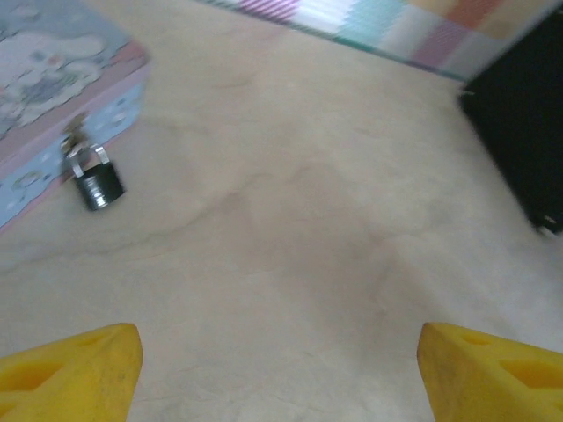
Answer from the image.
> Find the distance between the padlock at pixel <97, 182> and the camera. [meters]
Maybe 0.257 m.
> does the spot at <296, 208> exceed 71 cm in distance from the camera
no
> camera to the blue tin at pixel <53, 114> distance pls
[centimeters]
Close to 21.3 cm.
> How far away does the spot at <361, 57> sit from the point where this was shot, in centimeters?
About 57.0 cm from the camera.
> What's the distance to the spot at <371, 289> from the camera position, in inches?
I'd estimate 13.9 in.
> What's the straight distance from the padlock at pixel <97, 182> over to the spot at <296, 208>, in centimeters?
Roughly 18.6 cm in a straight line.
